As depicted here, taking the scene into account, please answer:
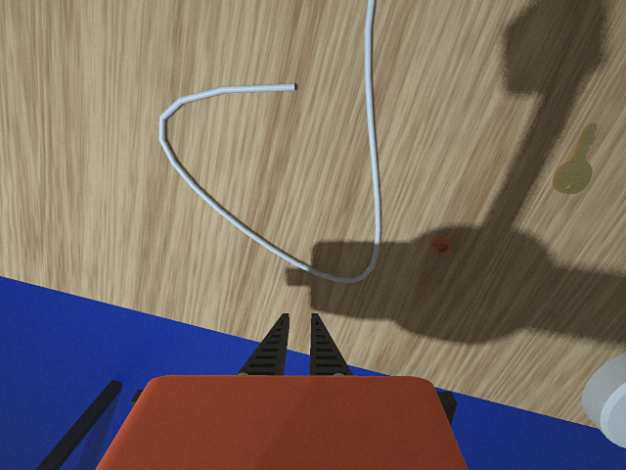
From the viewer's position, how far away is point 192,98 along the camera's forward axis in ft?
0.56

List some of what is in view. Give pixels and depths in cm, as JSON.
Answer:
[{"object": "key", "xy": [576, 166], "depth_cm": 17.4}, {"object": "nut", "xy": [442, 250], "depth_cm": 19.6}]

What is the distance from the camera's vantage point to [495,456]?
1.28m

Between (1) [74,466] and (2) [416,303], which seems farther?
(1) [74,466]

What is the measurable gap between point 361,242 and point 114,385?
57.33 inches

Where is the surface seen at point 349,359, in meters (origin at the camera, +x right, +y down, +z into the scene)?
(0.030, 0.101, 0.235)

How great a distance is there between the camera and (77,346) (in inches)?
46.08

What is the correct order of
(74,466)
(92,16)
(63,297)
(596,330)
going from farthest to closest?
1. (74,466)
2. (63,297)
3. (596,330)
4. (92,16)

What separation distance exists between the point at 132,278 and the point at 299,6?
21.0 centimetres

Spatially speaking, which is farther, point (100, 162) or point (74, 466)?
point (74, 466)

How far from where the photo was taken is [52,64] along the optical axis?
170 mm

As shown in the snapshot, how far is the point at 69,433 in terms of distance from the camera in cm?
101.1

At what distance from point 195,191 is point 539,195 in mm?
221

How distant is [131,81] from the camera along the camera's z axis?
0.562 ft

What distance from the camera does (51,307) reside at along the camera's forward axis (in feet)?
3.65

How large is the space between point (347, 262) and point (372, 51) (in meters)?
0.13

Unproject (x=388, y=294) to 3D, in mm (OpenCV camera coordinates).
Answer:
(55, 43, 212)

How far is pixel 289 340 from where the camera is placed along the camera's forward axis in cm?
23.0
